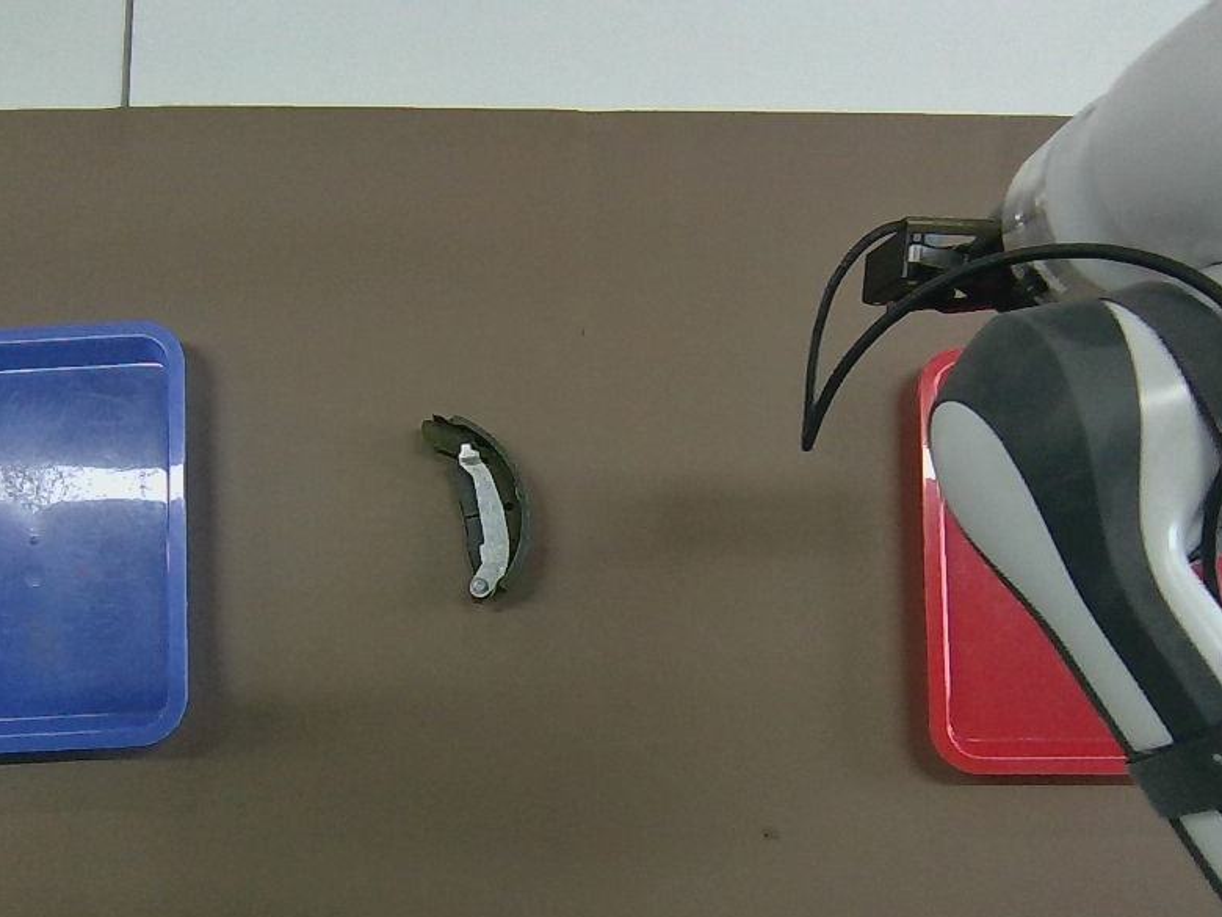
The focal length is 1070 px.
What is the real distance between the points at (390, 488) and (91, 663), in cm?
27.1
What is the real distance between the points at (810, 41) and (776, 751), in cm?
59.7
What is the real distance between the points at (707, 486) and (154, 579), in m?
0.447
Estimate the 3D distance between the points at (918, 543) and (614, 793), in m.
0.314
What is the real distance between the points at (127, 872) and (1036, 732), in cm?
71.5
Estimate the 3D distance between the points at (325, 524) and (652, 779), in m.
0.331
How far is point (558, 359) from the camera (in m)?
0.879
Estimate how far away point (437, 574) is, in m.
0.858
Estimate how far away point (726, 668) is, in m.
0.849
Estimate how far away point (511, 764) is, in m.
0.843
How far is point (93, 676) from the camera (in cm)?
84.3
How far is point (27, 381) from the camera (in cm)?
87.6
